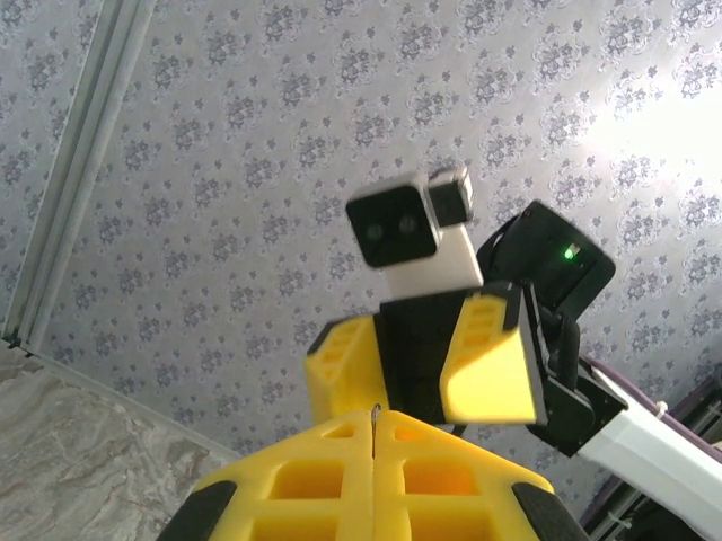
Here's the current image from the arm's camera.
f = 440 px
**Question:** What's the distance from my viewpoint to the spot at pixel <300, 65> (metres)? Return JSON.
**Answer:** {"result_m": 0.604}

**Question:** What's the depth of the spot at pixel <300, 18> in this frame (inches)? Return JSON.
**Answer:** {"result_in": 23.1}

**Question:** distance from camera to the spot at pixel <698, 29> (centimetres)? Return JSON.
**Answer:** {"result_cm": 55.4}

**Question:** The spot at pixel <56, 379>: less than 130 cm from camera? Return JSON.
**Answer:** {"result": true}

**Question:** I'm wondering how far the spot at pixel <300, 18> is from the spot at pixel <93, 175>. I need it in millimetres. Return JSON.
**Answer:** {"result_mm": 387}

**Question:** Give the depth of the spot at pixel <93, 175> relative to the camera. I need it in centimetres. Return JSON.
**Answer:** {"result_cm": 66.5}

